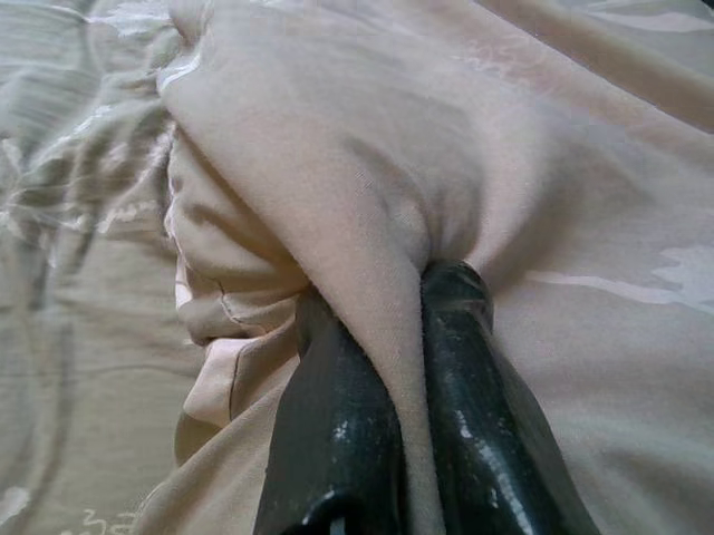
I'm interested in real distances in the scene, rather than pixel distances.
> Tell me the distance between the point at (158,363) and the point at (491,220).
Roughly 26.0 centimetres.
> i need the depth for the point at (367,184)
Roughly 8.2 centimetres.
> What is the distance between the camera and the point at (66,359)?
Roughly 28.5 centimetres.
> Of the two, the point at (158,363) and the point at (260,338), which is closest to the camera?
The point at (260,338).
